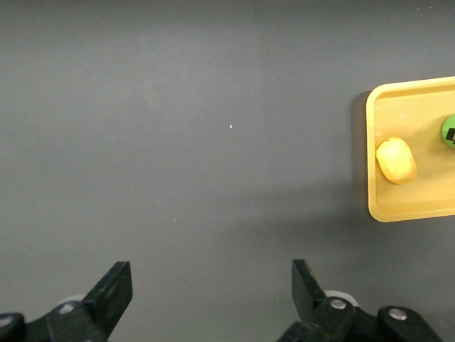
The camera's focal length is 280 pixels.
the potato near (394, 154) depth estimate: 50.6 centimeters
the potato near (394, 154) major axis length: 9.2 centimeters
